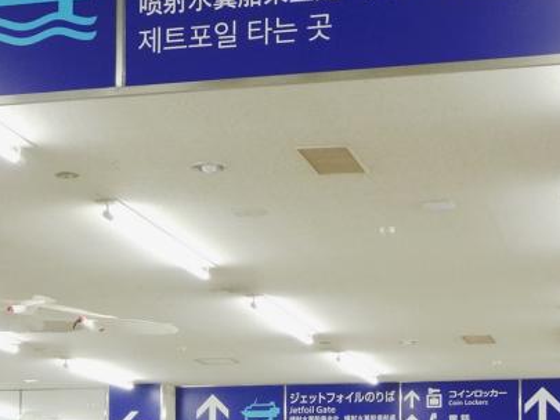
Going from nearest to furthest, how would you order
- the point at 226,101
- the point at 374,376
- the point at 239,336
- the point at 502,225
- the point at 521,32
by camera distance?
the point at 521,32, the point at 226,101, the point at 502,225, the point at 239,336, the point at 374,376

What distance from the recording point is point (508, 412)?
16651 millimetres

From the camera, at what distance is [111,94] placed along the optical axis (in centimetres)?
418

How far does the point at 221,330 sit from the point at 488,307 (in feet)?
8.57

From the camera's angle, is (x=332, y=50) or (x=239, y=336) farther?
(x=239, y=336)

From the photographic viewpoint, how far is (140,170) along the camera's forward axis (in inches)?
310

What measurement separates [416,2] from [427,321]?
9366 mm

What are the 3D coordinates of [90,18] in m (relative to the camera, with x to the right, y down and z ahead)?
(-0.55, -0.55, 4.29)

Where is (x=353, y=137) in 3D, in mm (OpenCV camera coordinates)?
(359, -354, 7268)

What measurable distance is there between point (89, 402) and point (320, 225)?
1094cm

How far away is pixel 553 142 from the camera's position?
7370 millimetres

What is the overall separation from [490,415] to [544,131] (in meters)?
10.0

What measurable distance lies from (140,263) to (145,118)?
12.3ft

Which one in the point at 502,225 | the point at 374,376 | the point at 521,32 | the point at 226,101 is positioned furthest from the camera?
the point at 374,376

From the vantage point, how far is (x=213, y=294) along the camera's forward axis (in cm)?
1184

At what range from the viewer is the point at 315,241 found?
985 cm

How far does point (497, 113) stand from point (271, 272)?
4.37m

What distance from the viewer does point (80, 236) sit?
31.6 feet

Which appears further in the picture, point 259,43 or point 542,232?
point 542,232

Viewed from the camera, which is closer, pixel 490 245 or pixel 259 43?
pixel 259 43

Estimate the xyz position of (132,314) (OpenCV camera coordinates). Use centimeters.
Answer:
(-130, 92, 1284)

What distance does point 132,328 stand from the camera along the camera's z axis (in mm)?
8702

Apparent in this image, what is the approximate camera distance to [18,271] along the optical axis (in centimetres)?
1084
